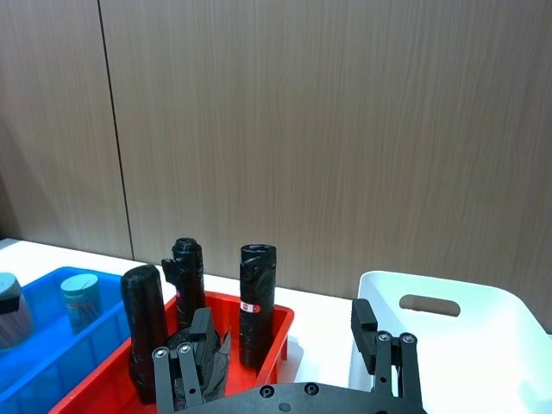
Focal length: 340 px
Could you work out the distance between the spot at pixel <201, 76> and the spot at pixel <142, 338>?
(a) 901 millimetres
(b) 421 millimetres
b
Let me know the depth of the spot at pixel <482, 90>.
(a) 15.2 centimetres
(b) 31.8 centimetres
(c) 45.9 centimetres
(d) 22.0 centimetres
c
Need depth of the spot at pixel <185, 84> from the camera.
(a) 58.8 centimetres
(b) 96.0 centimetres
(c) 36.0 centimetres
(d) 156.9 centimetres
a
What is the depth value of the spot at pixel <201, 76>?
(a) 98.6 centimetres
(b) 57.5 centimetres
b
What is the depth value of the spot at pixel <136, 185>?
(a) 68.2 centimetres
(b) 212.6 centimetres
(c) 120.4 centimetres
a
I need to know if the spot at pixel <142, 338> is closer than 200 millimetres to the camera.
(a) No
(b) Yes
a
